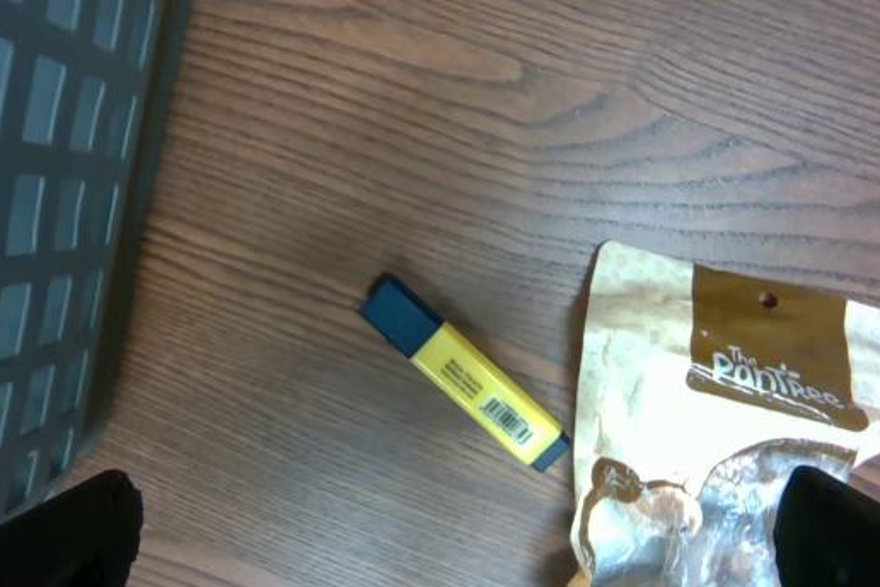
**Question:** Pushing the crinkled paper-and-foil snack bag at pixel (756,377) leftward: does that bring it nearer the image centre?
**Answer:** yes

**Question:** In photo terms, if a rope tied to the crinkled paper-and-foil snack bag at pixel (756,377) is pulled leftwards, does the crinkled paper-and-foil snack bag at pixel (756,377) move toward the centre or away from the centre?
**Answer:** toward the centre

